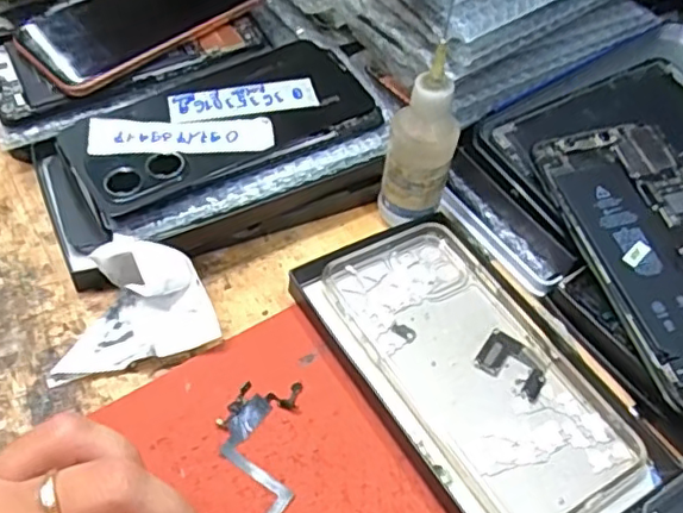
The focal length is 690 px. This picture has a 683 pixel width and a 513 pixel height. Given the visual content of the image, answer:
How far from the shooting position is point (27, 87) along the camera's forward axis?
39.7cm

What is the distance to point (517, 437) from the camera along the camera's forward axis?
1.025ft

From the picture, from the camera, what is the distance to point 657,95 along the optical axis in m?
0.412

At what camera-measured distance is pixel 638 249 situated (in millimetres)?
332

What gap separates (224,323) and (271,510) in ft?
0.325

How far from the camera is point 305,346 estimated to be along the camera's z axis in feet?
1.091

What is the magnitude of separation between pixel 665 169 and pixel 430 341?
15.1cm

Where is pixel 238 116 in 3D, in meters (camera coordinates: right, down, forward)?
(-0.056, -0.076, 0.377)

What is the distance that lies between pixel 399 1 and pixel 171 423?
23.5cm

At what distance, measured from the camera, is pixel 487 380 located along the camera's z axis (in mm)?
330

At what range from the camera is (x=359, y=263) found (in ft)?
1.199

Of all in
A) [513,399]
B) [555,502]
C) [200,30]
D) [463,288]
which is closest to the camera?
[555,502]

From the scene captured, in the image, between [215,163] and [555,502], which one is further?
[215,163]

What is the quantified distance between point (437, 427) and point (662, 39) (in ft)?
0.944

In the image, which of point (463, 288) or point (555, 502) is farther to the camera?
point (463, 288)

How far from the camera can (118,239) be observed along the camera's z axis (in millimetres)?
332

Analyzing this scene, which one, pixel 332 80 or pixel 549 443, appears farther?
pixel 332 80

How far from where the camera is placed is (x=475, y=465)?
30.1cm

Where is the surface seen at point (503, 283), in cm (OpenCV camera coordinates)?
(8.5, 1.4, 36.3)

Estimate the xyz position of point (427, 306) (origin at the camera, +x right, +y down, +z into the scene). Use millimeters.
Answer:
(44, 26, 354)

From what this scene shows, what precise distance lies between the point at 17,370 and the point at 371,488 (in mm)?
173

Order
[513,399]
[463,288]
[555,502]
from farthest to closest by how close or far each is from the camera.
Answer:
[463,288] → [513,399] → [555,502]

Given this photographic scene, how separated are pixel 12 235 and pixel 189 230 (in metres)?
0.104
